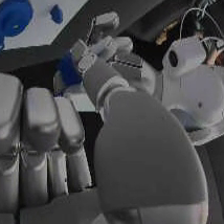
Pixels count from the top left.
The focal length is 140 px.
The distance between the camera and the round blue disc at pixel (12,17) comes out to 13.5 cm.
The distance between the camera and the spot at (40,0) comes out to 16.5 cm.
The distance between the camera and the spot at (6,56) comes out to 23.4 cm.
